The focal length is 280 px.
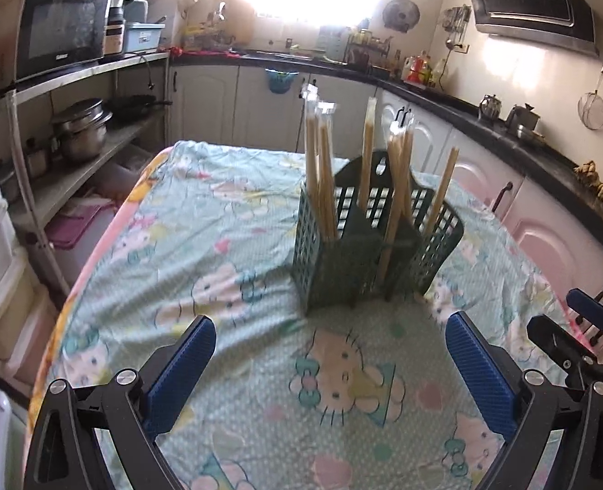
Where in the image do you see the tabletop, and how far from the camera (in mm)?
[218, 244], 367 mm

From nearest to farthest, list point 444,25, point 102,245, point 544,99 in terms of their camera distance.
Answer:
1. point 102,245
2. point 544,99
3. point 444,25

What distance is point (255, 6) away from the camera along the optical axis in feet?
4.904

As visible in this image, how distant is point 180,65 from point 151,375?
5.698ft

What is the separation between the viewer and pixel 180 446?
17.2 cm

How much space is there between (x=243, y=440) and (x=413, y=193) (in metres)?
0.324

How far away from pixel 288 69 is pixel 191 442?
1.660 metres

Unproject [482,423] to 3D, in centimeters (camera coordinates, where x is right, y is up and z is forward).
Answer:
(18.5, -19.0, 20.5)

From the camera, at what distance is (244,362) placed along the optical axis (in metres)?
0.247

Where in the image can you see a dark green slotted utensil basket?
(364, 244)

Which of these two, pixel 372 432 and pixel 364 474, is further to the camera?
pixel 372 432

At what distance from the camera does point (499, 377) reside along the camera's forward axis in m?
0.062

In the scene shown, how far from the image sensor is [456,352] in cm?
9.4

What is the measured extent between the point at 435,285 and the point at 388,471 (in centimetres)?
26.3

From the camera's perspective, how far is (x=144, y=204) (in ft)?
1.352

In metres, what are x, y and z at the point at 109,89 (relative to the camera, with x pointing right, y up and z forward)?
(-1.169, 0.904, 1.192)

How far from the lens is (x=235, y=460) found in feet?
0.571

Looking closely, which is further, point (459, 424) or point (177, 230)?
point (177, 230)

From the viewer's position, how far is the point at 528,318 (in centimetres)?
33.0
